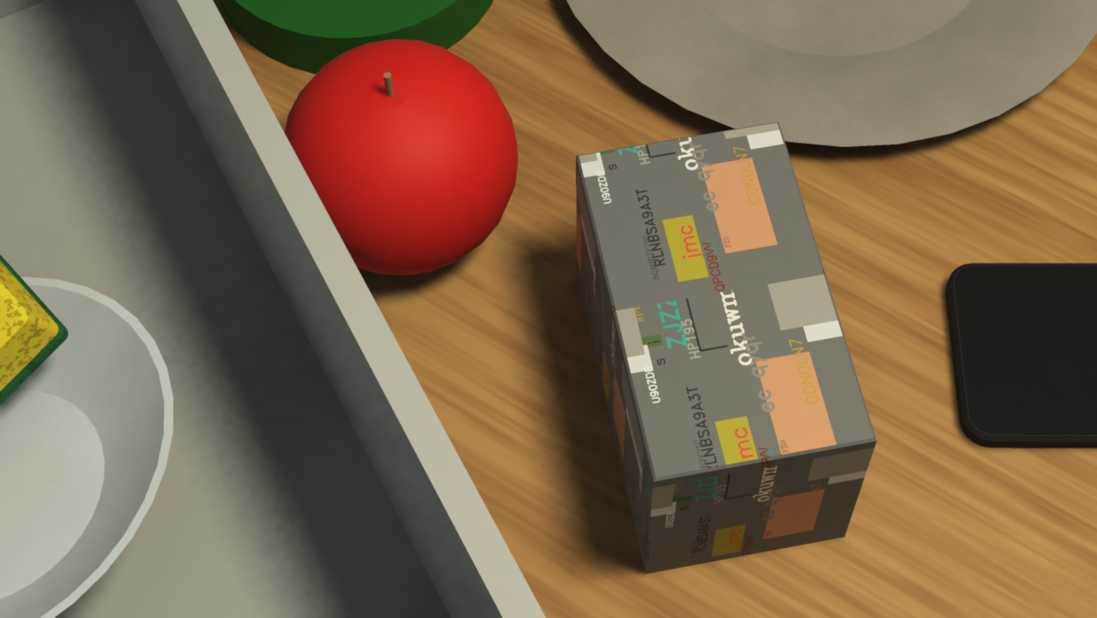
<question>distance from camera to the box at (718, 347)?
[1] 54.3 cm
[2] 306.7 cm
[3] 96.7 cm
[4] 172.2 cm</question>
<answer>1</answer>
<question>Find the depth of the spot at pixel (878, 427).
[1] 88.2 cm
[2] 61.3 cm</question>
<answer>2</answer>
<question>From the camera, how far is the spot at pixel (168, 594)?
[1] 58.5 cm
[2] 96.3 cm</question>
<answer>1</answer>
<question>depth check: the spot at pixel (271, 572) vs the spot at pixel (284, 103), which is farther
[1] the spot at pixel (271, 572)
[2] the spot at pixel (284, 103)</question>
<answer>2</answer>
<question>What's the camera's distance to the spot at pixel (751, 10)?
[1] 69.5 cm
[2] 100.1 cm</question>
<answer>1</answer>
<question>Is the spot at pixel (382, 598) at less than 100 cm from the camera?
[1] Yes
[2] No</question>
<answer>1</answer>
<question>Could you tell me how far apart the spot at pixel (751, 10) and the spot at pixel (382, 598) really are?
[1] 26.9 cm
[2] 79.5 cm
[3] 46.3 cm
[4] 15.7 cm</question>
<answer>1</answer>
